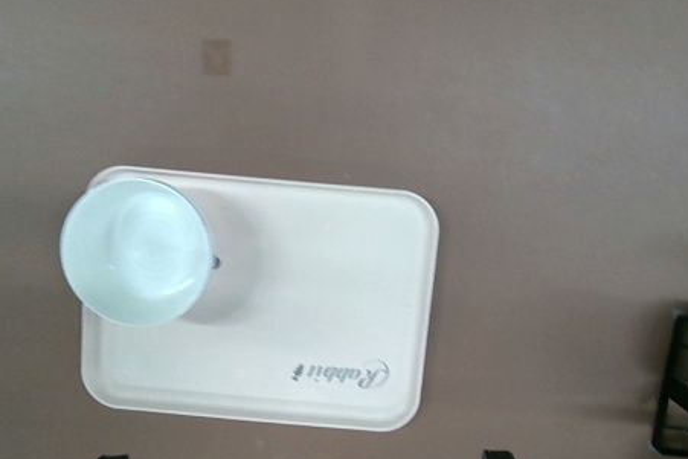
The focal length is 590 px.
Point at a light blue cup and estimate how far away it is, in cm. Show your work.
Location: (136, 241)
Edges: (137, 179), (137, 325)
Span in the image = 325 - 179 = 146 px
Real span ≈ 11.9 cm
Distance from the camera = focal length · real span / span in the image = 590 · 11.9 / 146 = 48.1 cm
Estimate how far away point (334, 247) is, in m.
0.522
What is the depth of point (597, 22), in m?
0.494
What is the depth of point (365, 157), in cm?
51.2
